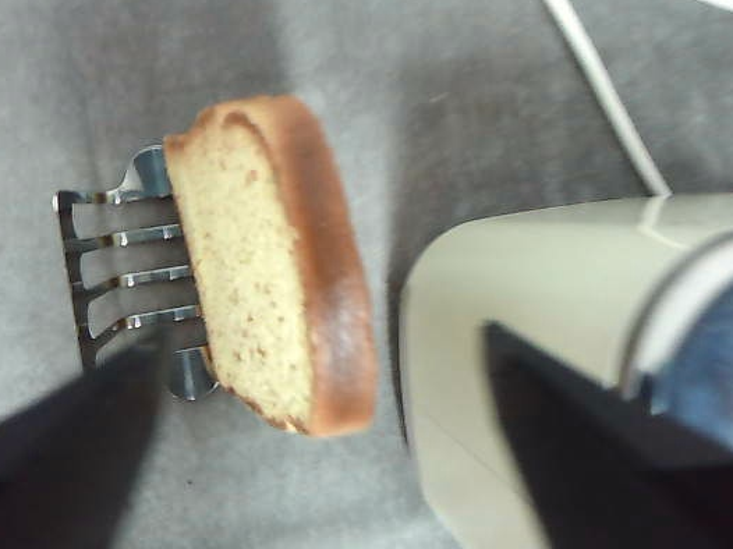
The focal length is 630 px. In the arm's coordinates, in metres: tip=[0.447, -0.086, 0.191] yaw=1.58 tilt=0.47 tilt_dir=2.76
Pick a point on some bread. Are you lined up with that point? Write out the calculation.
Bread: at (279, 276)
Going straight down, the gripper lands at: (305, 327)
Offset right in the image ~ -0.005 m
Offset up in the image ~ 0.012 m
Image right, in the arm's axes = (cos(yaw), sin(yaw)) = (cos(1.58), sin(1.58)) = (-0.009, 1.000)
Image up, in the arm's axes = (-sin(yaw), cos(yaw)) = (-1.000, -0.009)
Move = offset right * image right + offset up * image up = -0.005 * (-0.009, 1.000) + 0.012 * (-1.000, -0.009) = (-0.012, -0.005) m
Goal = tip + move = (0.447, -0.086) + (-0.012, -0.005) = (0.435, -0.091) m
Length of the move = sqrt((-0.012)**2 + (-0.005)**2) = 0.013 m
Lined up (within 0.02 m)? 0.013 < 0.02, so yes
